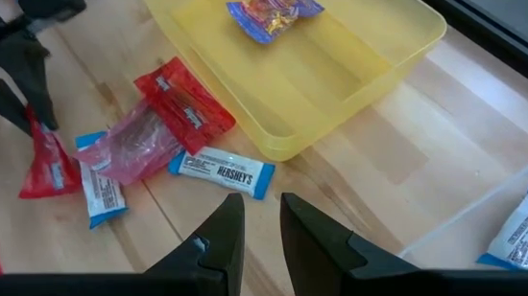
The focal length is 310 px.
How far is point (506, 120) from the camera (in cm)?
28.8
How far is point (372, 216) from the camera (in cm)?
26.0
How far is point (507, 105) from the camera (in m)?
0.29
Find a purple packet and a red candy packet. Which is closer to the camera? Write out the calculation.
Purple packet: at (265, 15), depth ≈ 33.7 cm
Red candy packet: at (190, 111), depth ≈ 29.5 cm
Compare the depths: 29.5 < 33.7
Closer: red candy packet
